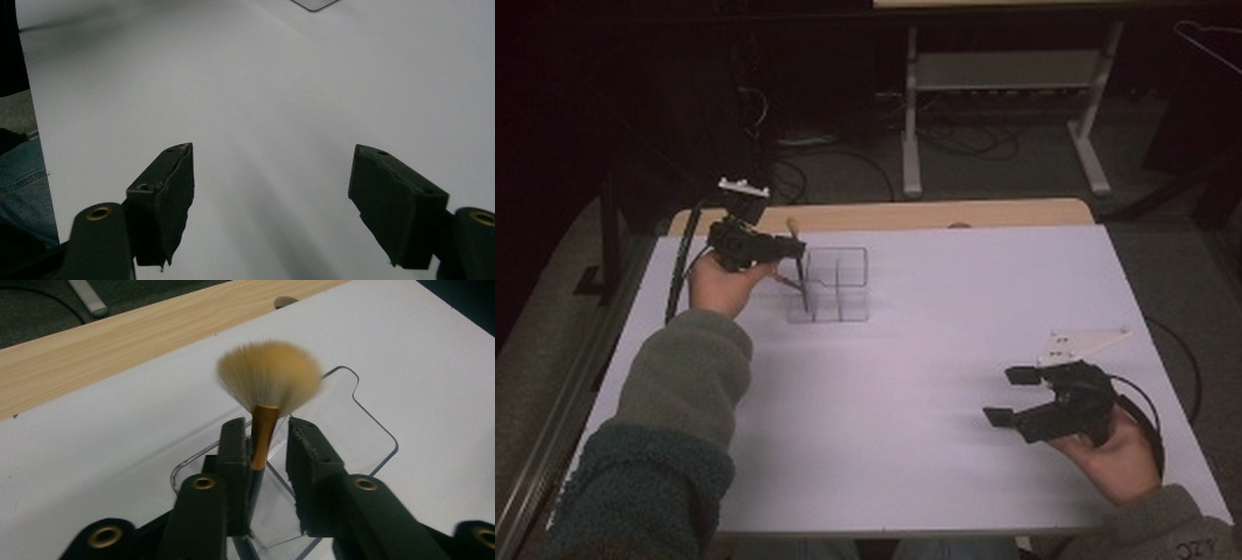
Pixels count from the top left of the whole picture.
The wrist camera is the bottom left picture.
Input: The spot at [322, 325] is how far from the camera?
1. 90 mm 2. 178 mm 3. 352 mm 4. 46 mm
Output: 3. 352 mm
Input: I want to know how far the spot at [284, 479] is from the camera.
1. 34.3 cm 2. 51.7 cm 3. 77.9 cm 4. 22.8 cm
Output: 4. 22.8 cm
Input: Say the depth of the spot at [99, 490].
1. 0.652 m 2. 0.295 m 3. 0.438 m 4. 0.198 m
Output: 4. 0.198 m
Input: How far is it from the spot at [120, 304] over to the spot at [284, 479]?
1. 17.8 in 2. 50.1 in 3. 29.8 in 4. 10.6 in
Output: 2. 50.1 in
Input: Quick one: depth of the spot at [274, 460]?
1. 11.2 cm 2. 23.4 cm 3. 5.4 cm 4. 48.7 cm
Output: 2. 23.4 cm
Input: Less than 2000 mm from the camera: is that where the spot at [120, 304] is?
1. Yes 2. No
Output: 1. Yes
